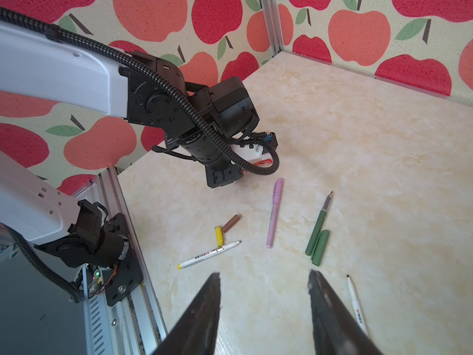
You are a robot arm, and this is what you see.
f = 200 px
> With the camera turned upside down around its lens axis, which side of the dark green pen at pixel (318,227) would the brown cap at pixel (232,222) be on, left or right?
Right
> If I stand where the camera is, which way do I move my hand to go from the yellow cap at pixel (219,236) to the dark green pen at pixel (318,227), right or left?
Right
